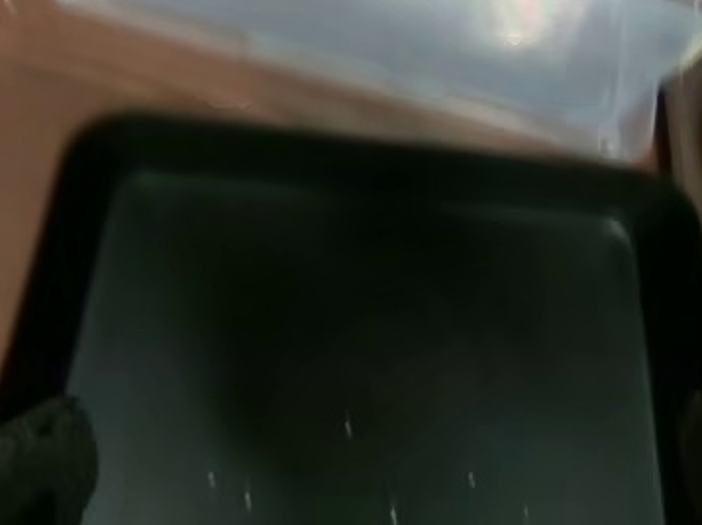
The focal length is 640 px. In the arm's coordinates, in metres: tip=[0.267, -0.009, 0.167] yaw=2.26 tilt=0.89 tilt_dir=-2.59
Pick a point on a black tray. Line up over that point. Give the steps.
Black tray: pixel (375, 337)
Going straight down, the gripper lands at: (307, 460)
Gap right in the picture ≈ 0.027 m
Gap up in the picture ≈ 0.050 m
Picture right, in the arm's axes = (cos(yaw), sin(yaw)) = (cos(2.26), sin(2.26)) = (-0.636, 0.772)
Picture up, in the arm's axes = (-sin(yaw), cos(yaw)) = (-0.772, -0.636)
Move = gap right * picture right + gap up * picture up = 0.027 * (-0.636, 0.772) + 0.050 * (-0.772, -0.636) = (-0.056, -0.011) m
Goal = tip + move = (0.267, -0.009) + (-0.056, -0.011) = (0.211, -0.020) m
Length of the move = sqrt((-0.056)^2 + (-0.011)^2) = 0.057 m
Already lined up (within 0.02 m)? 0.057 >= 0.02, so no
